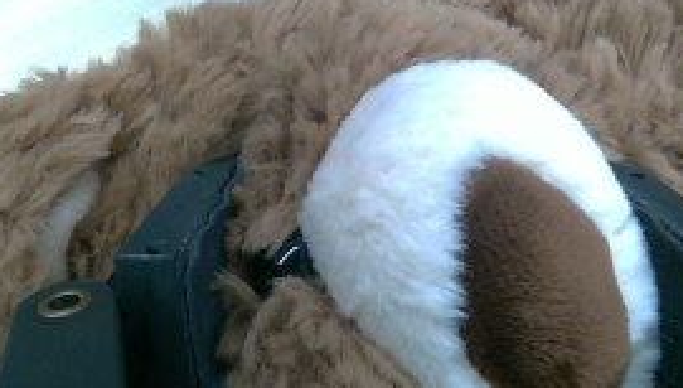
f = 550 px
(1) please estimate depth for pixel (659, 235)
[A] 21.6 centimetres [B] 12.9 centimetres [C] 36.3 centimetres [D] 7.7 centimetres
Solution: [D] 7.7 centimetres
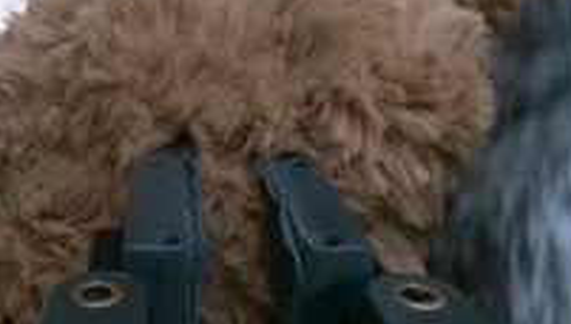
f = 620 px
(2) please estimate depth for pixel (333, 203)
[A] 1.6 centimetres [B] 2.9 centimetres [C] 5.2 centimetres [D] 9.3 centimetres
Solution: [D] 9.3 centimetres
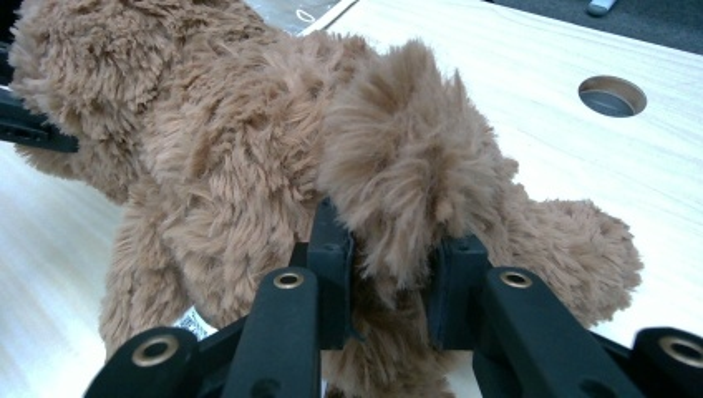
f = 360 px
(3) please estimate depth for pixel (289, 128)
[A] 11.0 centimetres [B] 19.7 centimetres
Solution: [A] 11.0 centimetres
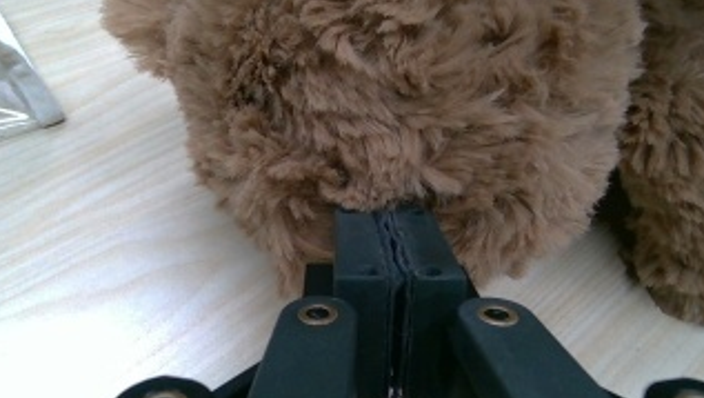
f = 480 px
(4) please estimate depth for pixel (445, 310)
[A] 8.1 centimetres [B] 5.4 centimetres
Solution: [A] 8.1 centimetres
